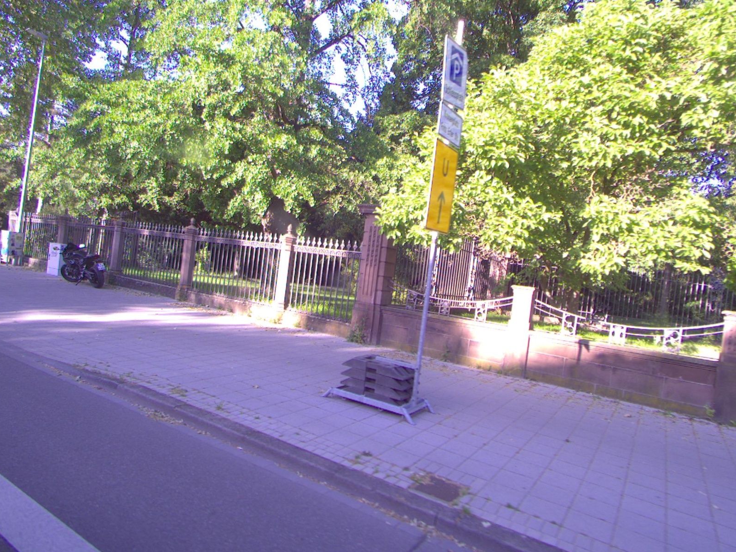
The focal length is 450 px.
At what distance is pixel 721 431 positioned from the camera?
5508 millimetres

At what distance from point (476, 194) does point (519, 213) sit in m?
0.72

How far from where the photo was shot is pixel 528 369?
7409 mm

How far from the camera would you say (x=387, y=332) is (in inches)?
354

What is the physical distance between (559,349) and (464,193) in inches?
113

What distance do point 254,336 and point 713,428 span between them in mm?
7488

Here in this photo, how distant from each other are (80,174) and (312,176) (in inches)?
536

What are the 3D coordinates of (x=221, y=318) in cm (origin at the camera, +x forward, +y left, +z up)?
(1076, 338, -95)

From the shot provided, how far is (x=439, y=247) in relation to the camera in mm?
7230

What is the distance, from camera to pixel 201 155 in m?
12.0

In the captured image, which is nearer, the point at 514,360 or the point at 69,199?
the point at 514,360

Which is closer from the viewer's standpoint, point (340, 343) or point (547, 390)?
point (547, 390)

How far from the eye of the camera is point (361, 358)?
7732mm

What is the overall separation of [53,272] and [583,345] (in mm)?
16709

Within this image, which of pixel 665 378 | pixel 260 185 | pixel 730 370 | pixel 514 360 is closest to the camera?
pixel 730 370

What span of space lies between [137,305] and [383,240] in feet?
21.4

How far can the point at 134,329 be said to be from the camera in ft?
28.5

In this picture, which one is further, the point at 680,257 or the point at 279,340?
the point at 279,340

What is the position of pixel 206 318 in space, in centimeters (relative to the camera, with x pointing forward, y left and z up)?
(1062, 369, -93)

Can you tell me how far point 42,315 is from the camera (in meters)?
9.18

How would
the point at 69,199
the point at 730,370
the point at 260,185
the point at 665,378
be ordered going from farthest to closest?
1. the point at 69,199
2. the point at 260,185
3. the point at 665,378
4. the point at 730,370

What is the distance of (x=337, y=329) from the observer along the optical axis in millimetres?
9717

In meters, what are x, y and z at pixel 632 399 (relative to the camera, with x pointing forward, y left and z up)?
(6.53, -3.96, -1.77)
